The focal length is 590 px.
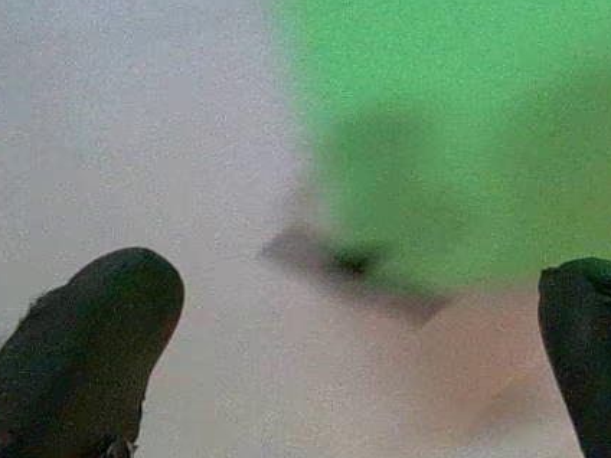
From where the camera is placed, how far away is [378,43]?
291mm

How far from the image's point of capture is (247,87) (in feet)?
1.032

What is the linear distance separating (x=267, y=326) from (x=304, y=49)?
0.203 m

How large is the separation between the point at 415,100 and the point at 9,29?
21.8 cm

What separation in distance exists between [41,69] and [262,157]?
0.131 m

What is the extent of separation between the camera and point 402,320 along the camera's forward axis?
1.306 ft

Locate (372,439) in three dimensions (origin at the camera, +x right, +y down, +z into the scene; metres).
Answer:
(0.056, 0.177, 0.488)

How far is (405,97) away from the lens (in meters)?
0.306

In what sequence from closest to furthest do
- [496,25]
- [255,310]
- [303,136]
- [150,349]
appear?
[150,349] < [496,25] < [303,136] < [255,310]

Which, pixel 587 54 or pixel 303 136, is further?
pixel 303 136

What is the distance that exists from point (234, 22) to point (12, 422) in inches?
10.41

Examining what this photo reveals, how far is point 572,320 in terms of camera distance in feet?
0.294

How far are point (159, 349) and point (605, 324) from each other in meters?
0.067

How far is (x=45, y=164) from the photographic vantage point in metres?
0.364

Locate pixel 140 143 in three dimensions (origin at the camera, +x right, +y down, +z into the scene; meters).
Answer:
(-0.096, -0.050, 0.345)

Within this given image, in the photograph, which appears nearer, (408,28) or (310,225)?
(408,28)

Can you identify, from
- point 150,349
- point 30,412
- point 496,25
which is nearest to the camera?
point 30,412

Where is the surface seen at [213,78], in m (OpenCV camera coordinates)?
(-0.049, -0.080, 0.314)

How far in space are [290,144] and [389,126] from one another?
2.22 inches

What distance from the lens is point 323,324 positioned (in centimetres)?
41.2

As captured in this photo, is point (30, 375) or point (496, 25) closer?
point (30, 375)

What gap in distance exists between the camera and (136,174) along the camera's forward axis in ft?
1.177

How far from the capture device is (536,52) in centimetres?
28.3
